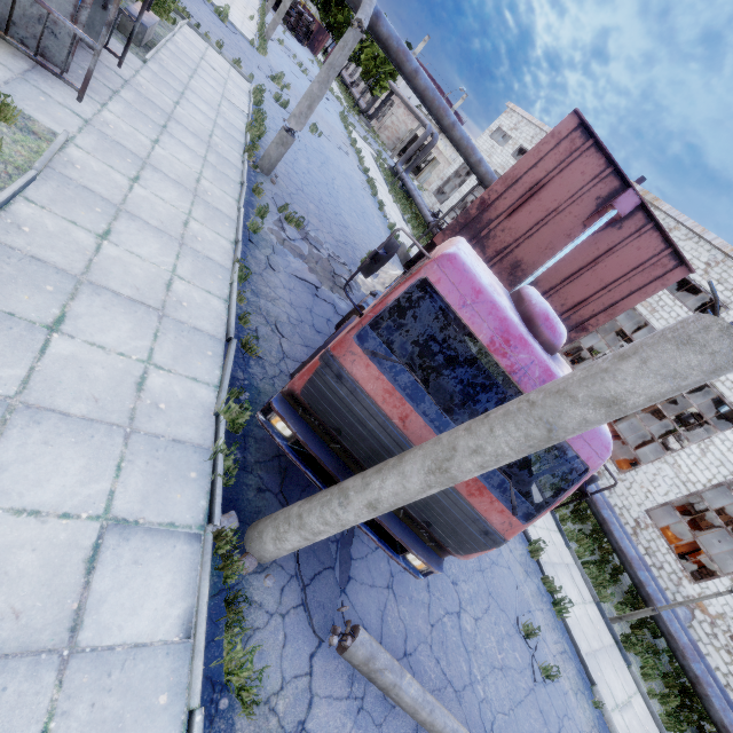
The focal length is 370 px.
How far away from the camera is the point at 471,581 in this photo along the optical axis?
23.2 ft

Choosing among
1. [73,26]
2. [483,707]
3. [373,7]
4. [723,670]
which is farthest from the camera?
[723,670]

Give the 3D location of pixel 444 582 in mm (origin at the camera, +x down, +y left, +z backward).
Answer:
(3831, -1392, -6504)

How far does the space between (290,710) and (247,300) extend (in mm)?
6051

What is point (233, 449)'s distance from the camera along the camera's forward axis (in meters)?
4.50

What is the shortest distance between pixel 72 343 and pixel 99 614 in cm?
286

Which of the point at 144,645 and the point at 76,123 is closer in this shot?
the point at 144,645

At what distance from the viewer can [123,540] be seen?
3.44 metres

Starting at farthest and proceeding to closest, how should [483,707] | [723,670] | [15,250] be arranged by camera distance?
[723,670] > [483,707] > [15,250]

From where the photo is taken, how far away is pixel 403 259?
17766 millimetres

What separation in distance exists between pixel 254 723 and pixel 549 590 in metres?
8.18

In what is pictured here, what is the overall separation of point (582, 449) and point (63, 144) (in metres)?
8.72

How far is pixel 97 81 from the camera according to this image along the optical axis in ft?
25.5

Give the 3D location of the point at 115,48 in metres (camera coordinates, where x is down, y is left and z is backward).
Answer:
(-7.99, 6.32, -9.22)

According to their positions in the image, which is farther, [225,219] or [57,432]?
[225,219]

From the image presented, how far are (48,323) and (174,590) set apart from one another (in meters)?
3.23

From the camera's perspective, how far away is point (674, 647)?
10.9m

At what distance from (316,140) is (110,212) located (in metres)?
17.6

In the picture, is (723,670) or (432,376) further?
(723,670)

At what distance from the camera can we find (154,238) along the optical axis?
621 cm

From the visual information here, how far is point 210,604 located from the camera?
12.1ft

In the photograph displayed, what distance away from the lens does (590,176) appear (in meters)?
5.57

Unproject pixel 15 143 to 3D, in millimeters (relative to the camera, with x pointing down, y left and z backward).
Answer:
(-3205, 5051, -5273)
